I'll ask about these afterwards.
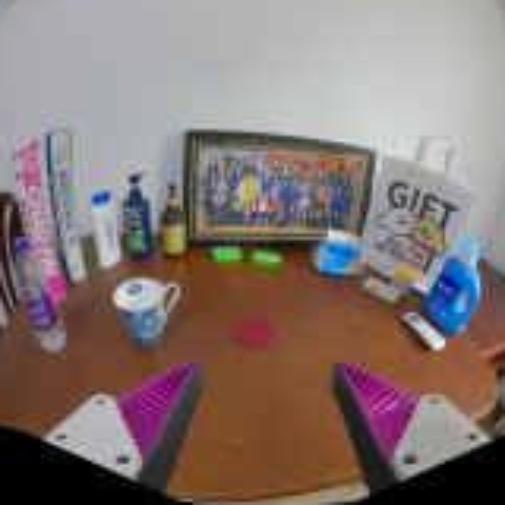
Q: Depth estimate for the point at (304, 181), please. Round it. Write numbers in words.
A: Eighty-three centimetres.
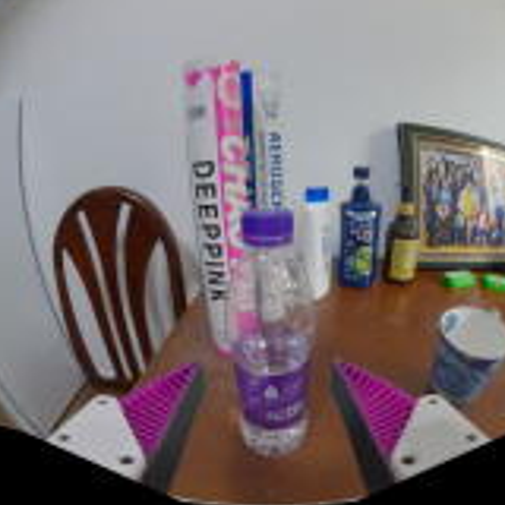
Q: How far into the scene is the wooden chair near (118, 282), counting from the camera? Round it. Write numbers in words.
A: Sixty-six centimetres.
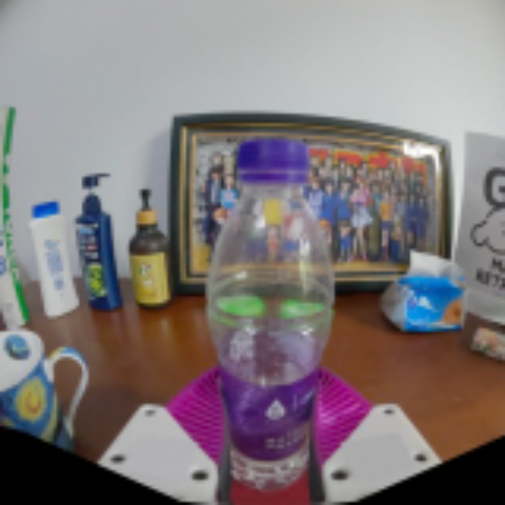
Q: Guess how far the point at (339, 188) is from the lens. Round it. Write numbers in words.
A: Fifty-one centimetres.
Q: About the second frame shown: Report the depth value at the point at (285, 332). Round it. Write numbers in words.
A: Sixteen centimetres.
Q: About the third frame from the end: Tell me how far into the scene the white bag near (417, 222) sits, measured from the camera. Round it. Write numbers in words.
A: Sixty-six centimetres.
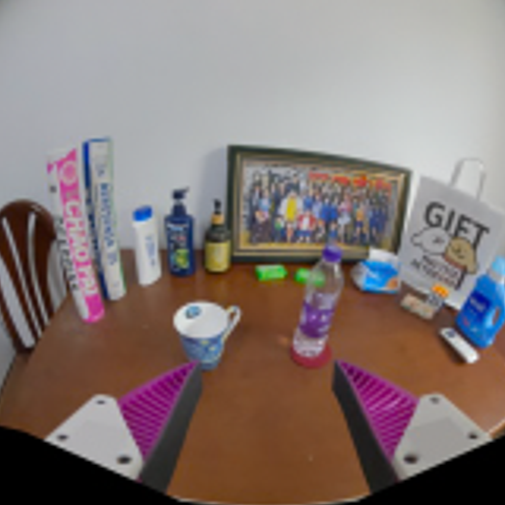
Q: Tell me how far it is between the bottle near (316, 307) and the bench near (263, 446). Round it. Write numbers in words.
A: Twenty-five centimetres.
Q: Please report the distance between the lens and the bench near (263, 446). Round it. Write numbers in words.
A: Thirty-four centimetres.
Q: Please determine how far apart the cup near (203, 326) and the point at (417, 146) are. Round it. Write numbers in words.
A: Ninety-two centimetres.
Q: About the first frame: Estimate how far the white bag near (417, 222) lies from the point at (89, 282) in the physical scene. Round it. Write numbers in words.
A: Ninety centimetres.
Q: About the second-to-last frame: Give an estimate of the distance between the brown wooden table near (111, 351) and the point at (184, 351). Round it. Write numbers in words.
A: Eleven centimetres.
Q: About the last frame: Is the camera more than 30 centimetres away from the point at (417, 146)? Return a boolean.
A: True
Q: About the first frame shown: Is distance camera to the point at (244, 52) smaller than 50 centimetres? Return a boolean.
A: False
